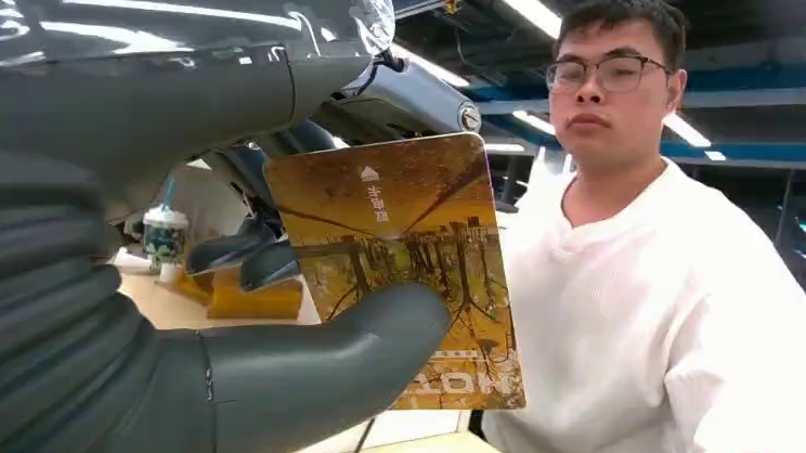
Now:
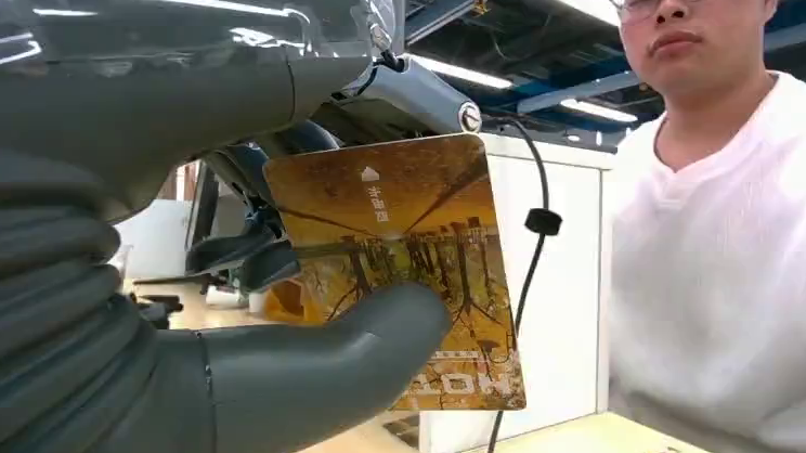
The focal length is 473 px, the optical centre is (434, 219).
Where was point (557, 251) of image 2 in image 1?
hidden
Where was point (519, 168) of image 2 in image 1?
hidden
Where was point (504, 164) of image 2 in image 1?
hidden
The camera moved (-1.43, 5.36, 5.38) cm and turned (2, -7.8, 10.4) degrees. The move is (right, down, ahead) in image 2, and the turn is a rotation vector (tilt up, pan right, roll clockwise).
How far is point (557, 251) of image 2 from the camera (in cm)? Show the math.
In image 1: hidden, so can't triangulate
Depth: about 44.0 cm
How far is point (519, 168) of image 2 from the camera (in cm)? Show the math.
In image 1: hidden, so can't triangulate
Depth: about 41.2 cm
